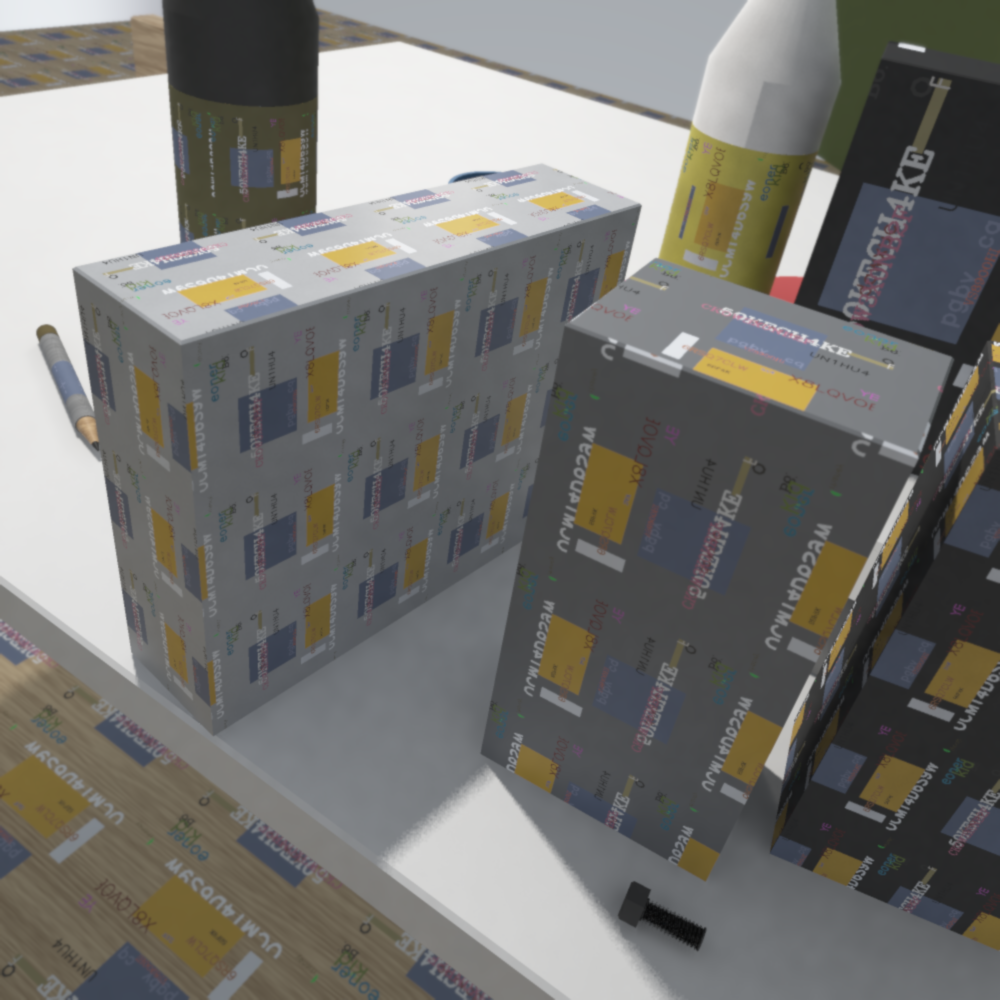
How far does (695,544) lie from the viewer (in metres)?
0.250

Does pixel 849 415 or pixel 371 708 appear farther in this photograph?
pixel 371 708

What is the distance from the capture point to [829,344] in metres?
0.249

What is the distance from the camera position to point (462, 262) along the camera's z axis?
0.308 meters

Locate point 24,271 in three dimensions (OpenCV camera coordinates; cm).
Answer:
(-31.3, -15.0, 60.1)

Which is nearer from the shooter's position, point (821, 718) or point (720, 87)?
point (821, 718)

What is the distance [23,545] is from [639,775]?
28.2cm

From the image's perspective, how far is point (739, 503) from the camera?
23.7 centimetres

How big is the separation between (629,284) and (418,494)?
0.132 m

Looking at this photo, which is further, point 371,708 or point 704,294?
point 371,708

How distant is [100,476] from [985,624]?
1.259 ft

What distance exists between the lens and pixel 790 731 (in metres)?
0.376

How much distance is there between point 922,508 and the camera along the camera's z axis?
0.919 feet

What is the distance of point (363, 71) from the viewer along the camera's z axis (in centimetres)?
113.8

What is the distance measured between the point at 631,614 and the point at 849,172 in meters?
0.323

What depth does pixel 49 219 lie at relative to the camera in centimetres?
67.0

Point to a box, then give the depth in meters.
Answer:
[694, 545], 0.250 meters

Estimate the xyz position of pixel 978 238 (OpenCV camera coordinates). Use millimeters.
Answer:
(246, -135, 470)
